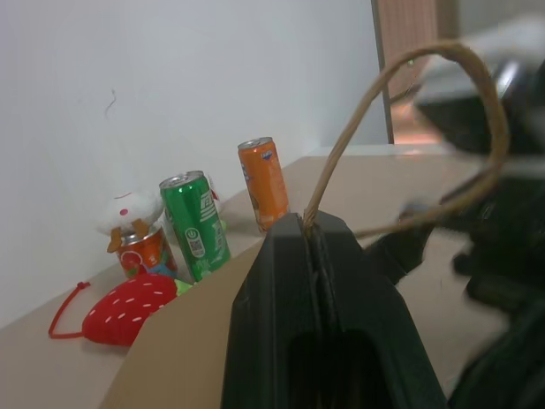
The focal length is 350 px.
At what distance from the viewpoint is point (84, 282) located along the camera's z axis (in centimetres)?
53.3

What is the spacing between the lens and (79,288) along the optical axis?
0.522m

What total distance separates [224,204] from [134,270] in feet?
0.964

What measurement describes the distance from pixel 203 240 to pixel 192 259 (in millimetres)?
28

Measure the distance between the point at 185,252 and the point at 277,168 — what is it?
0.191 meters

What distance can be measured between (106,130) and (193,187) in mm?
255

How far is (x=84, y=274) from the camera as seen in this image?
21.47 inches

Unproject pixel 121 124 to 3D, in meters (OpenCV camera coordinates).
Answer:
(-0.253, -0.135, 0.581)

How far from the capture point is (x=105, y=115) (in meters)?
0.562

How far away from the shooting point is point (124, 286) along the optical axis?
0.391 meters

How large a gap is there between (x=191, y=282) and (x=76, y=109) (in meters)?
0.327

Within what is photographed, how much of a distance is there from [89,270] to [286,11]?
72.4cm

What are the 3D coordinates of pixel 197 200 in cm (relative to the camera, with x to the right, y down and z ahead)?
(-8.8, -0.5, 41.2)

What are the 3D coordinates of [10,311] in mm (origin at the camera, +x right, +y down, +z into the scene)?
(-367, 150, 480)

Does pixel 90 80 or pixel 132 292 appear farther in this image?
pixel 90 80

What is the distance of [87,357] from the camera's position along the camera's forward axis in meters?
0.377

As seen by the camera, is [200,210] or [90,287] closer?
[200,210]

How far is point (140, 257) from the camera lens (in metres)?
0.435

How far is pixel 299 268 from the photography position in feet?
0.226

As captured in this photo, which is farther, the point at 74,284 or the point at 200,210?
the point at 74,284

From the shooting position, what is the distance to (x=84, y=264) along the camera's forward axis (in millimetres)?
545
